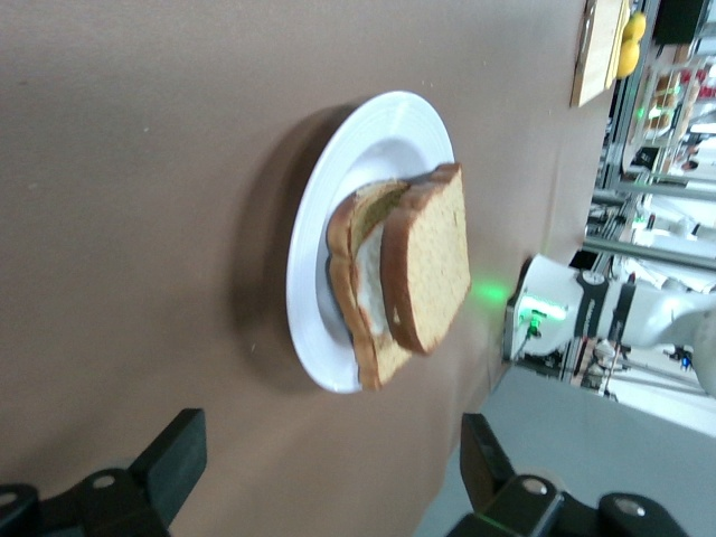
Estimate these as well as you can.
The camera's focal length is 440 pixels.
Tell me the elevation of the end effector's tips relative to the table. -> I'd estimate 4.4 in.
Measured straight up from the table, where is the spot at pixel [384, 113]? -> It's 1.3 in up.
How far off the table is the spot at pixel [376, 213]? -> It's 0.9 in up.
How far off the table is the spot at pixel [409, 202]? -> Its height is 2.2 in.
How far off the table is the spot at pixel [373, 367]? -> Its height is 1.8 in.
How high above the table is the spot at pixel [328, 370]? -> Its height is 1.3 in.
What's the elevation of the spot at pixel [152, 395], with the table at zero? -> Its height is 0.0 in.
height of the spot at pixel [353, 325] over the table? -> Its height is 1.1 in.
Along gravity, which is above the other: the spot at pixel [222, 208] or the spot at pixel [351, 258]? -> It's the spot at pixel [351, 258].
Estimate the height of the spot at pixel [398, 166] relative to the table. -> Its height is 0.6 in.
